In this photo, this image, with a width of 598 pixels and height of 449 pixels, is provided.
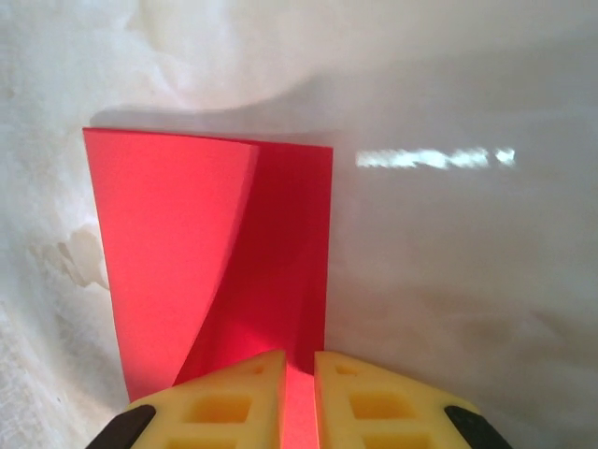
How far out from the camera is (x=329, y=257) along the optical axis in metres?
0.083

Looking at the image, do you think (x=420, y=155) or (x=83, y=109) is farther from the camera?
(x=83, y=109)

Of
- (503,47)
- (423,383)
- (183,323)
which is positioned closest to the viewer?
(503,47)

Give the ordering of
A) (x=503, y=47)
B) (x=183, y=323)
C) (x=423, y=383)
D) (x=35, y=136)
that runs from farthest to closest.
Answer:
(x=35, y=136) → (x=183, y=323) → (x=423, y=383) → (x=503, y=47)

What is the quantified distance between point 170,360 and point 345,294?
0.080 metres

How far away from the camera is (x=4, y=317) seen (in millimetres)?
241

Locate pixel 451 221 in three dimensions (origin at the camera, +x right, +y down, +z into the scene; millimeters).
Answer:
(27, -1, 66)

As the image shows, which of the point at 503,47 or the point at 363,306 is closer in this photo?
the point at 503,47

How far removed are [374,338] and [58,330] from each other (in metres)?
0.182

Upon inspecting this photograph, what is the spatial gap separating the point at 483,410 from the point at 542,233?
0.037 m

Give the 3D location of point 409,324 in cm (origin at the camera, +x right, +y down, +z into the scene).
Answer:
(2.3, 2.0, 7.6)

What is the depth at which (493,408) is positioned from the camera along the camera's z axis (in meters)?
0.070

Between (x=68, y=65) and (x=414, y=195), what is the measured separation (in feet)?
0.404

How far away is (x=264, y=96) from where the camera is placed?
0.268 ft

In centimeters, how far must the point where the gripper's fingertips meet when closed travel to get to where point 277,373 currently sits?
1.8

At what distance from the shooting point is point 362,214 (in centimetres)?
7.6

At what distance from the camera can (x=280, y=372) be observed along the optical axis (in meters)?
0.078

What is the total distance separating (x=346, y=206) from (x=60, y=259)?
0.150m

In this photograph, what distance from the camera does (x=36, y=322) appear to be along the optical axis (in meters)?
0.207

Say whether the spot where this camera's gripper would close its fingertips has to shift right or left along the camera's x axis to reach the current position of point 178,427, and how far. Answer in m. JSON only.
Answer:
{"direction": "left", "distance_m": 0.020}

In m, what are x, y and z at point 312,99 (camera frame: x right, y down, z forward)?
(0.003, -0.026, 0.075)

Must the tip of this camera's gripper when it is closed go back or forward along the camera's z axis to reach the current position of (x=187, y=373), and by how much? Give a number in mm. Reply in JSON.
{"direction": "forward", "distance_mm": 33}

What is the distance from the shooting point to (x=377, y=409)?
0.071 m

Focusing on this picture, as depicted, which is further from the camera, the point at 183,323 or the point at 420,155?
the point at 183,323

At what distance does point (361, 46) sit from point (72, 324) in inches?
7.20

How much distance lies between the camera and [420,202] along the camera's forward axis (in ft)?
0.224

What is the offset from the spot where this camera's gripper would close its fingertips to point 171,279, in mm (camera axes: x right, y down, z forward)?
(-41, -19, 23)
